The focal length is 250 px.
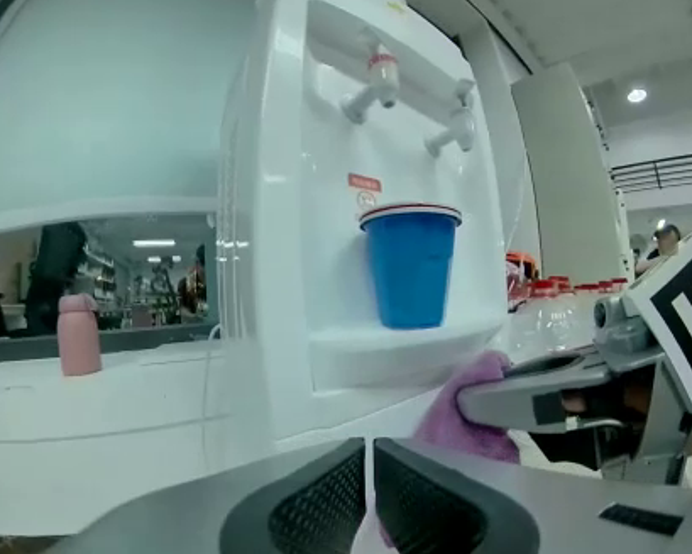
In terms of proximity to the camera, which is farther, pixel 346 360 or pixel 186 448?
pixel 186 448

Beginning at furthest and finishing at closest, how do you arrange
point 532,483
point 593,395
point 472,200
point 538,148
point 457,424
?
point 538,148 → point 472,200 → point 457,424 → point 593,395 → point 532,483

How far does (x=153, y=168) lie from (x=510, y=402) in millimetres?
950

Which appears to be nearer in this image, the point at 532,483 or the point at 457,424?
the point at 532,483

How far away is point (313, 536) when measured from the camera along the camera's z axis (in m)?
0.06

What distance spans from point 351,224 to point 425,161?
0.14 meters

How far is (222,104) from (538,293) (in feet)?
4.03

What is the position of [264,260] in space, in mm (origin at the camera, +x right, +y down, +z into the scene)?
(-44, -10, 136)

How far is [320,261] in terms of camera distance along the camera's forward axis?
183mm

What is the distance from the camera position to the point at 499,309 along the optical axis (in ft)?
0.90

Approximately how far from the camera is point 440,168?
0.28 m

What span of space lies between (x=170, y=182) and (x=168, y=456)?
0.72 meters

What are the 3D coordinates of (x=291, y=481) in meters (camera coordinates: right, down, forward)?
(-0.018, 0.063, 0.063)

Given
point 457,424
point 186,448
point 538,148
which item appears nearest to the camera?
point 457,424

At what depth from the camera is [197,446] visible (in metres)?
0.35

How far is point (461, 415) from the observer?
0.511 ft

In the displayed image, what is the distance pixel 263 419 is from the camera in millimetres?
132

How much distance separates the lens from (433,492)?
5.8 cm

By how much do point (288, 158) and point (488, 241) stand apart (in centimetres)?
24.8

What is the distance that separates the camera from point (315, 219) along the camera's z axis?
0.19 meters

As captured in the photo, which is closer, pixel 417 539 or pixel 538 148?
pixel 417 539

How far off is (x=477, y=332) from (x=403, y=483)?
0.454ft

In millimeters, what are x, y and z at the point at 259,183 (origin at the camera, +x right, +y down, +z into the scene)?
(-48, -53, 139)
